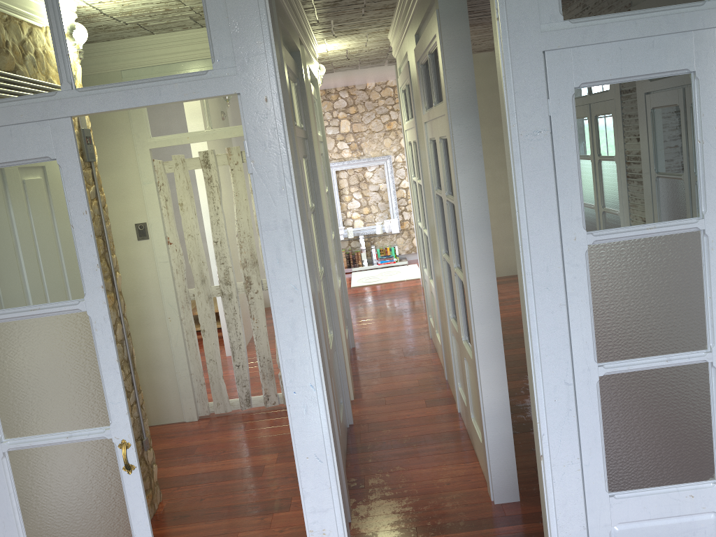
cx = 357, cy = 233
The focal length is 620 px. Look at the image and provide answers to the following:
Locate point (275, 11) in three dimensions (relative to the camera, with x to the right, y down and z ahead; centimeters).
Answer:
(-40, -107, 298)

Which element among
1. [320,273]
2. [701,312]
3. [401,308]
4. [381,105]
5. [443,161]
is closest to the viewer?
[701,312]

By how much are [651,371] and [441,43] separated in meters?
1.80

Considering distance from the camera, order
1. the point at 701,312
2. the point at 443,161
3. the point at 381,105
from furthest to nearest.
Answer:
1. the point at 381,105
2. the point at 443,161
3. the point at 701,312

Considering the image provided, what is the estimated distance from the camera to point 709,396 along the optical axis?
2.01 m

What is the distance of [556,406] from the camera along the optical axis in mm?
1986

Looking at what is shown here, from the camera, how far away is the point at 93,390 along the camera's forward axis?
6.60ft

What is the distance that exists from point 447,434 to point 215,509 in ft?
5.13

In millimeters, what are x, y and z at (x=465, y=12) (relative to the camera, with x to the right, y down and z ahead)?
(516, -1062, 2975)

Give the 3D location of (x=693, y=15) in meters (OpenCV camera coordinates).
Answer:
(0.99, -0.64, 1.82)

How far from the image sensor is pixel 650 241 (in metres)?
1.94

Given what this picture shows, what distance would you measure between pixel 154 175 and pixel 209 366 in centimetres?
157

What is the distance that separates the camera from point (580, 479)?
2.02 meters

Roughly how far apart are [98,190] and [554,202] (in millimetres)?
2584

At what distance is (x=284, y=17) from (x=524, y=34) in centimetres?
184

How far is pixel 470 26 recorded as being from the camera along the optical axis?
19.5 feet

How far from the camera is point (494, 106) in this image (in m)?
8.14

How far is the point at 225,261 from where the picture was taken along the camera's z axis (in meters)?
4.84

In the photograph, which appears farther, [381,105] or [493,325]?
[381,105]

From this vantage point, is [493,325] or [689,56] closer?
[689,56]

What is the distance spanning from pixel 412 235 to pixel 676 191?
8.50 meters

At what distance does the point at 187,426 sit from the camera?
489cm

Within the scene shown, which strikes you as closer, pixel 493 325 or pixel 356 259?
pixel 493 325
